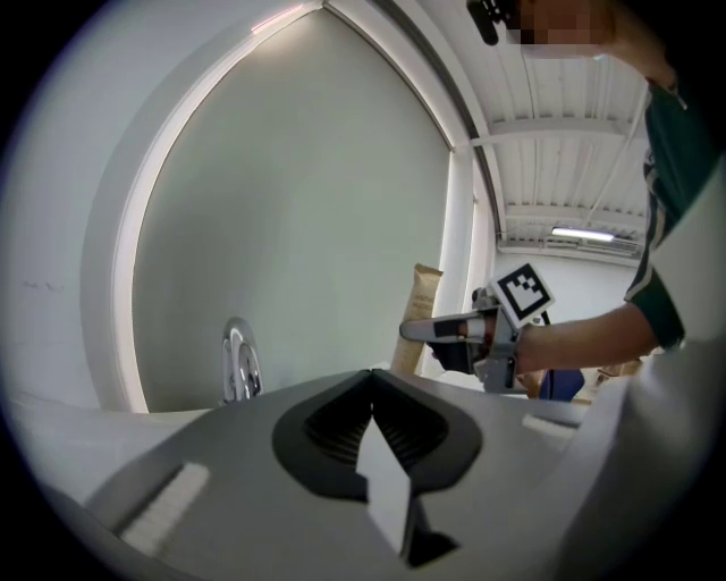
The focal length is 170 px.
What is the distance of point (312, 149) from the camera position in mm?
434

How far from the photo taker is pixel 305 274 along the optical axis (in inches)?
19.30

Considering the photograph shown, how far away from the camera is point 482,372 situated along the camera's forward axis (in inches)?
6.76

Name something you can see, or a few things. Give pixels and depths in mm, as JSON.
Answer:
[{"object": "wrapper", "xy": [424, 313], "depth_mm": 230}]

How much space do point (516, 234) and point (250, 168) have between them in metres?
4.307

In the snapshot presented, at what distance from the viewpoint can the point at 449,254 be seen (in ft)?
4.034

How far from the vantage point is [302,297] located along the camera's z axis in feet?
1.607

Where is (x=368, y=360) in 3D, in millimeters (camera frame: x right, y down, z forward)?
(13, 326, 753)

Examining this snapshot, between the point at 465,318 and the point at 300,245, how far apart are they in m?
0.445

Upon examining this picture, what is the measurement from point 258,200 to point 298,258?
0.622ft

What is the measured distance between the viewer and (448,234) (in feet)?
4.079

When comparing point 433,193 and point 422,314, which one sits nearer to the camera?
point 422,314

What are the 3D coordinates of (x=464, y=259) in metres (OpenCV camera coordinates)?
(0.749, -0.229, 1.177)

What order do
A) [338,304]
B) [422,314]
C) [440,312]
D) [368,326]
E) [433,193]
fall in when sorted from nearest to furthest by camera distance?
1. [422,314]
2. [338,304]
3. [368,326]
4. [433,193]
5. [440,312]

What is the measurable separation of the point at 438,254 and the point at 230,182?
1255 millimetres

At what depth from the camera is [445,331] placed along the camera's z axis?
0.193 m

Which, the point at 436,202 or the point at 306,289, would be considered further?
the point at 436,202

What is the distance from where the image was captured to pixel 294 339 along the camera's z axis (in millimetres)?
482
